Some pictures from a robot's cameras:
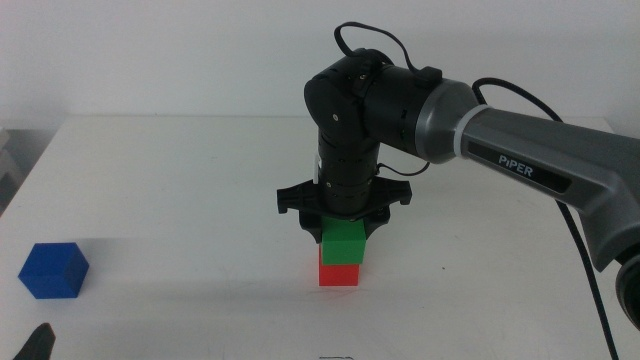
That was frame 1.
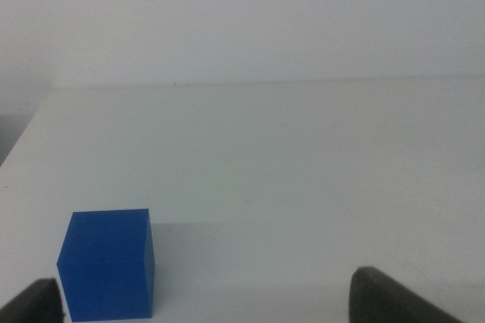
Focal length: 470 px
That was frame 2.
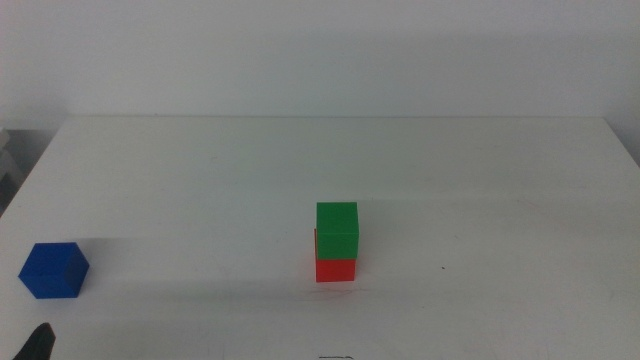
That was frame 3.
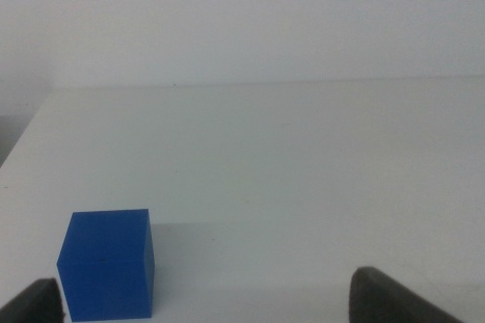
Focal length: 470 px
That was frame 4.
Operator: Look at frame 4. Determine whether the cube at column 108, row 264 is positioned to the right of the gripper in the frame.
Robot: no
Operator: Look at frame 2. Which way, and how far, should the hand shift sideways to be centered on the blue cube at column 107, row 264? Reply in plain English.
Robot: Should be 5.3 centimeters left.
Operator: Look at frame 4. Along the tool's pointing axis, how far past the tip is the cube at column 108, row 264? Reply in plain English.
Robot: 13.5 centimeters ahead.
